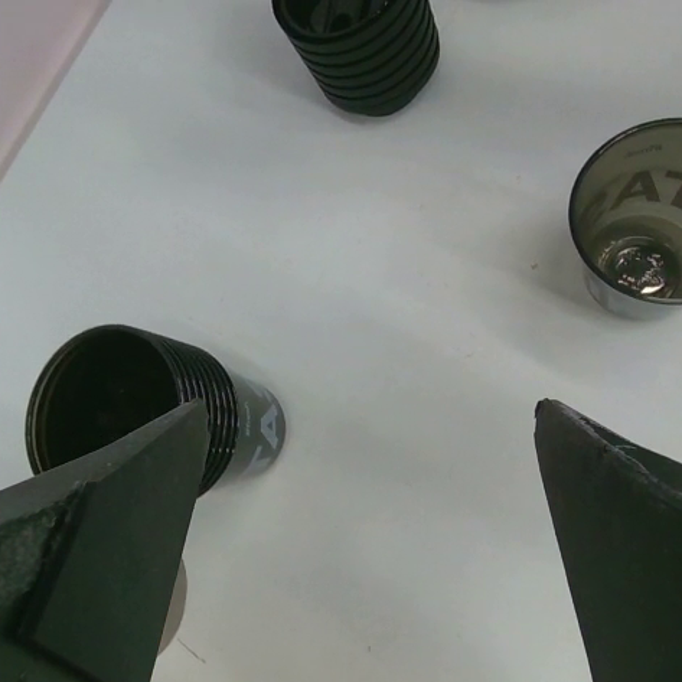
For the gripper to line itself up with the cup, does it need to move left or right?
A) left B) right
B
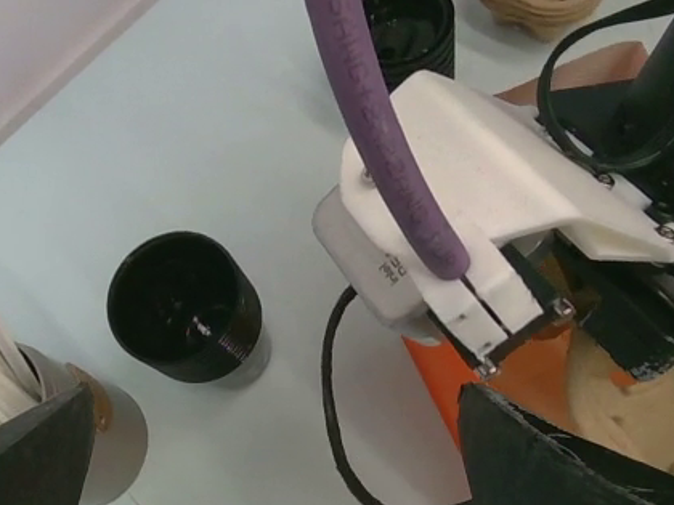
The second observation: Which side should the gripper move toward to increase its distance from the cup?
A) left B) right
B
